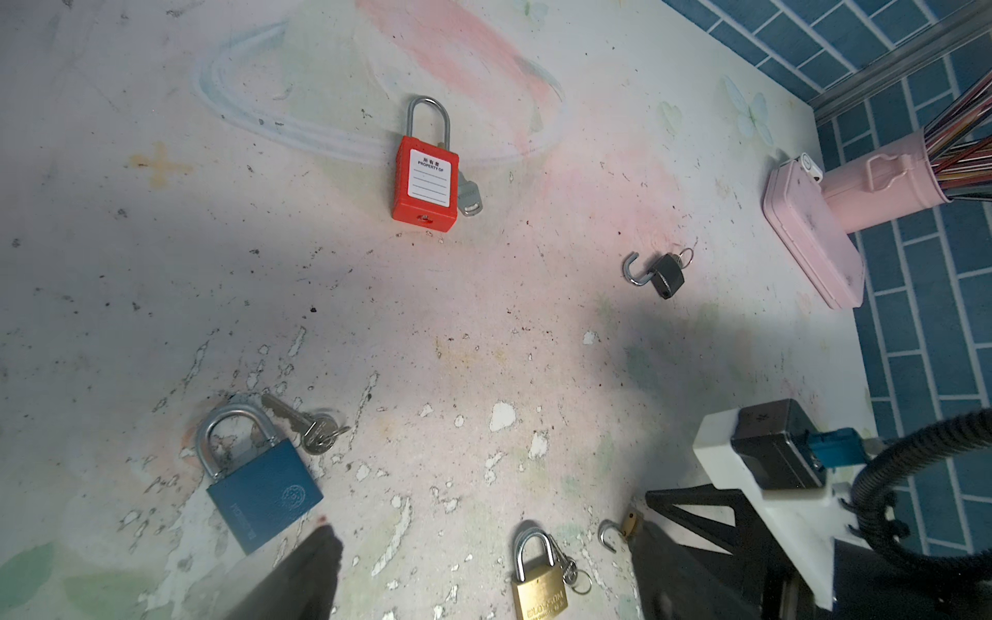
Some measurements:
Would a hand coming straight in from the right edge of the frame pass the red padlock at (425, 205)'s horizontal position before reaching the blue padlock at (266, 494)'s?
=> Yes
After rotating the photo 90 degrees clockwise, is the blue padlock at (266, 494) higher or lower than the red padlock at (425, 205)?
=> Higher
A hand reaching in from which edge of the photo is more likely to knock the key at (318, 429), left or right?
=> Left
If a laser pointer's dot moved from the large brass padlock at (539, 590) to the key at (318, 429) on a screen displaying this picture, would it travel right or left?
=> Left
